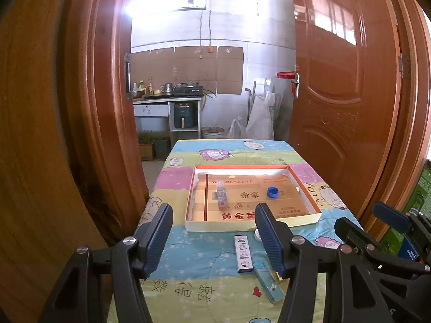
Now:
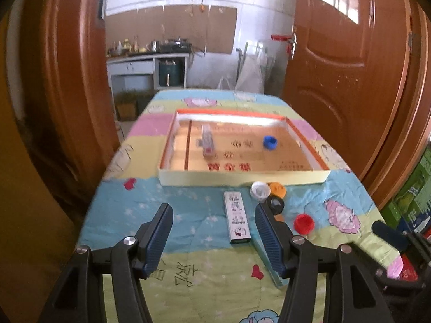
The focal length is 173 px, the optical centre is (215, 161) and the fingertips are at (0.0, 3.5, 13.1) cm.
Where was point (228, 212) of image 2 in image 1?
[237, 250]
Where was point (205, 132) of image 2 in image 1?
[219, 187]
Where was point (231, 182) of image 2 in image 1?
[240, 228]
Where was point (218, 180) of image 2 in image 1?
[230, 226]
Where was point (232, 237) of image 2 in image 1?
[239, 268]
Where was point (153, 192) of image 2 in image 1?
[180, 236]
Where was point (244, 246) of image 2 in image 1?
[247, 274]
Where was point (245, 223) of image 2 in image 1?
[249, 258]
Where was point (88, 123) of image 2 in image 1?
[124, 177]
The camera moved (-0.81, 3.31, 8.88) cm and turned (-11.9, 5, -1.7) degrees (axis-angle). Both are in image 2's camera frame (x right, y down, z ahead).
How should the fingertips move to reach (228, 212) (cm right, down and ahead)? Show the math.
In image 1: (237, 250)
Lens distortion: too large to triangulate
Estimated depth ≈ 21.8 cm
Right of the camera ≈ 1.7 cm
Down from the camera ≈ 6.6 cm
Offset = (right, down, depth) − fingertips = (1.7, 6.6, 21.8) − (0.0, 3.5, 13.1) = (1.7, 3.1, 8.7) cm
Between the fingers? no
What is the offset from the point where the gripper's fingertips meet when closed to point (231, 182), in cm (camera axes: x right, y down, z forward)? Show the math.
In image 1: (240, 228)
Lens distortion: too large to triangulate
Estimated depth ≈ 26.0 cm
Right of the camera = (x − centre x) × depth ÷ focal length = (231 − 215) × 26.0 ÷ 173 = 2.4 cm
Down from the camera = (y − centre y) × depth ÷ focal length = (182 − 161) × 26.0 ÷ 173 = 3.2 cm
Offset = (right, down, depth) − fingertips = (2.4, 3.2, 26.0) − (0.0, 3.5, 13.1) = (2.4, -0.3, 12.9) cm
Between the fingers? no
